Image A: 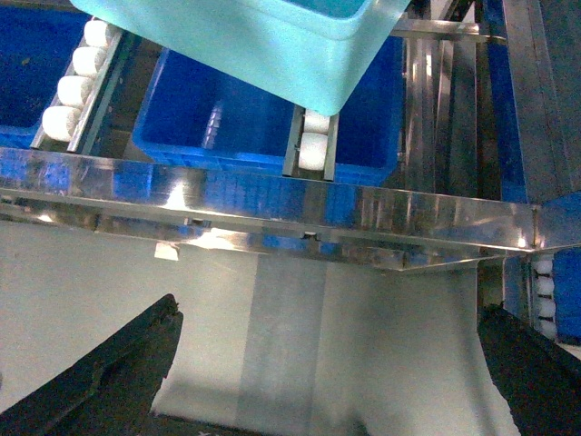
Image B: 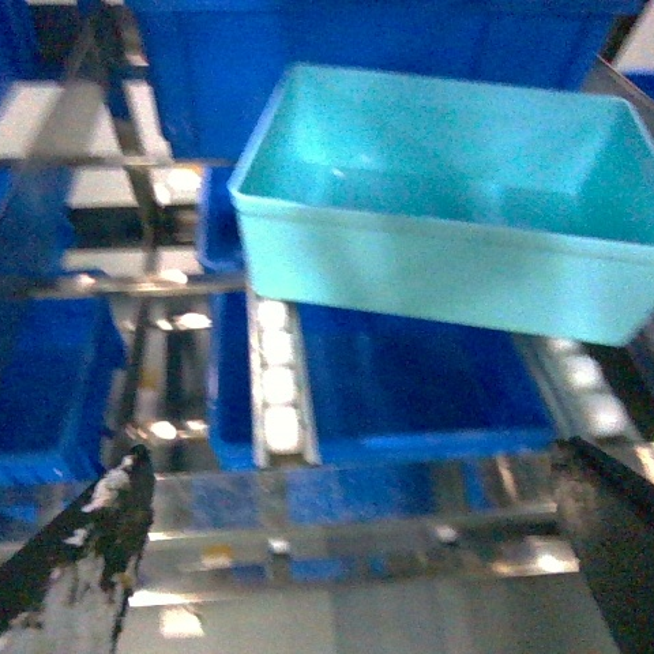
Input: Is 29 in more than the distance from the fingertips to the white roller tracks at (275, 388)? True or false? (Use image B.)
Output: True
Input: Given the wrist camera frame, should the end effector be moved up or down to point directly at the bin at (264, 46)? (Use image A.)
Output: To be aimed dead at the bin at (264, 46), I should move in my camera view up.
